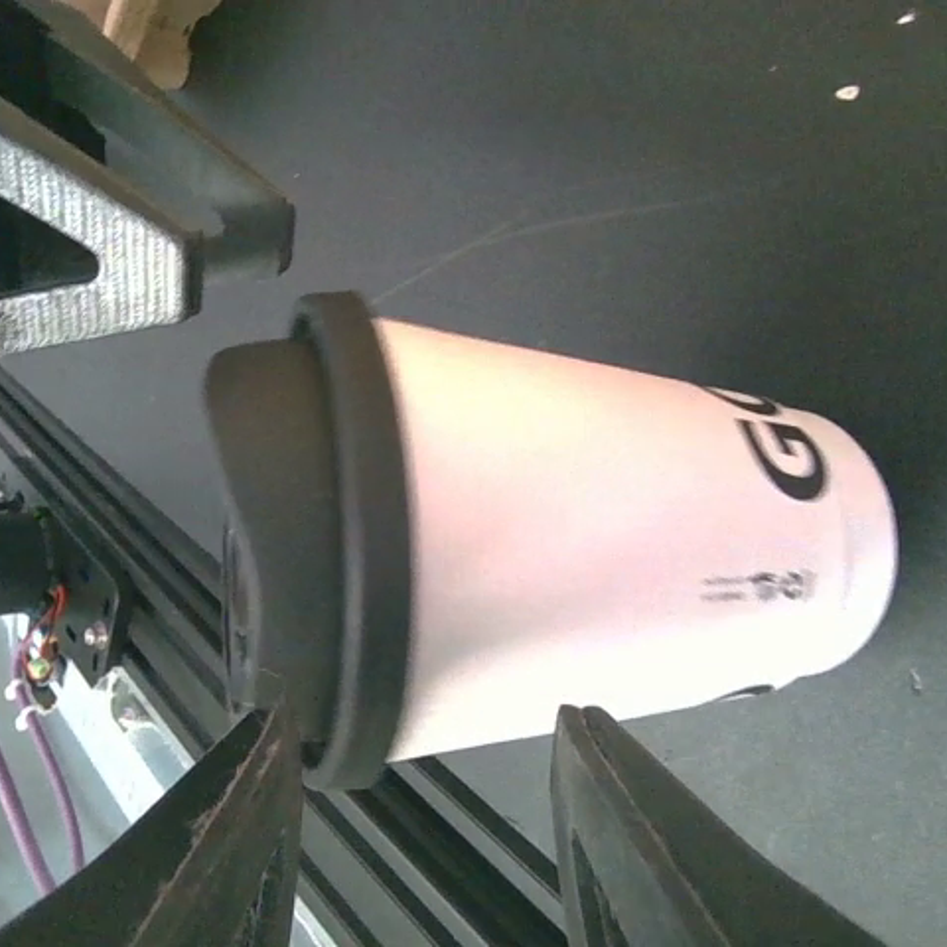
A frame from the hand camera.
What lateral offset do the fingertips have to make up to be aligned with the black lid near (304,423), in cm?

Left 1.7 centimeters.

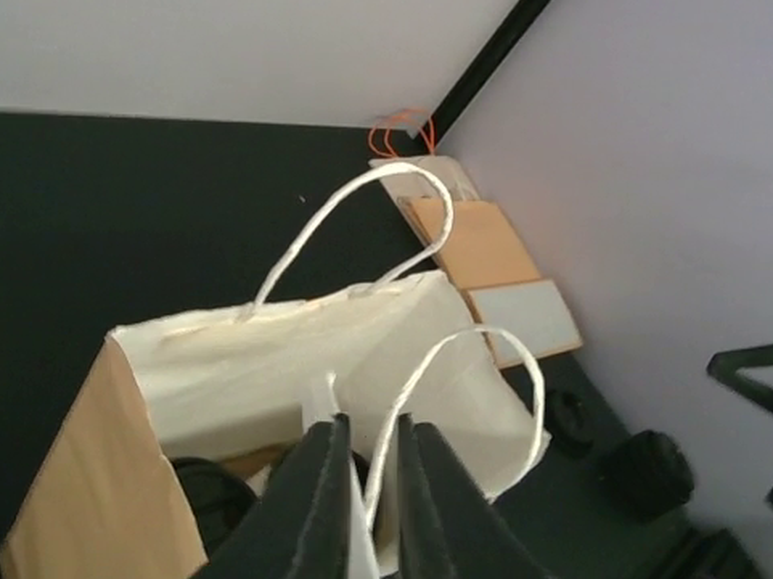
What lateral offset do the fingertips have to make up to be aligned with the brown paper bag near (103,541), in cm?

Left 11.7 centimeters.

